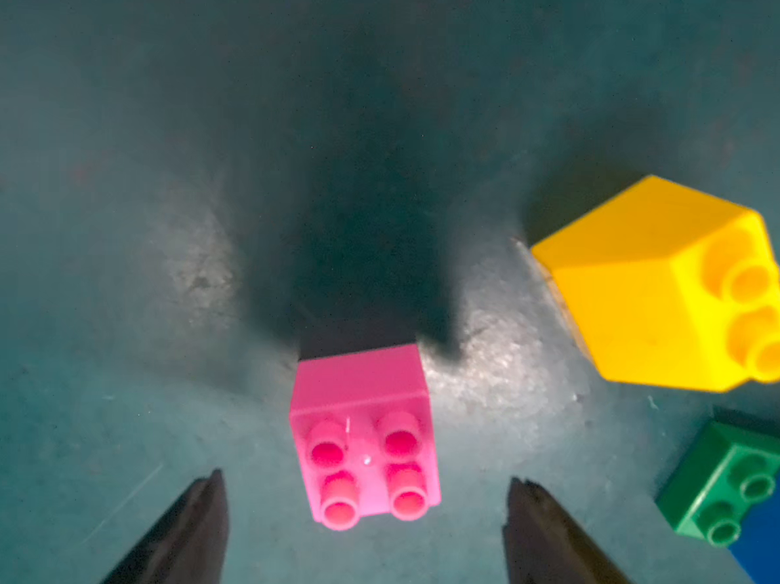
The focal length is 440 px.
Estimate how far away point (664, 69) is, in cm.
9.2
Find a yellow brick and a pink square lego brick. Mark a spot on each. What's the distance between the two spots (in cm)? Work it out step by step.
Yellow brick: pixel (665, 272), depth ≈ 7.9 cm
Pink square lego brick: pixel (359, 416), depth ≈ 9.7 cm
Difference across the image ≈ 6.3 cm
Depth difference = 9.7 - 7.9 = 1.8 cm
Distance = sqrt(difference across the image^2 + depth difference^2) = sqrt(6.3^2 + 1.8^2) = 6.6 cm
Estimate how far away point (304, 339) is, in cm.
11.1
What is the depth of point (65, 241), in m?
0.10
